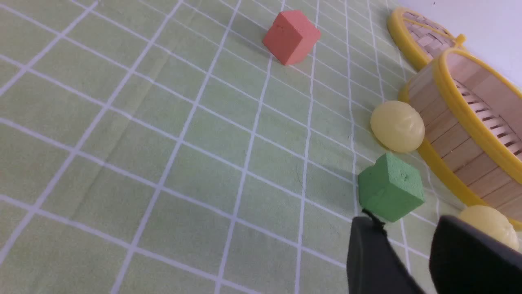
Width-wise, the green cube comes in at 5 cm.
Measured point to point, the bun near (491, 226) and the green cube near (391, 187) are 11 cm apart.
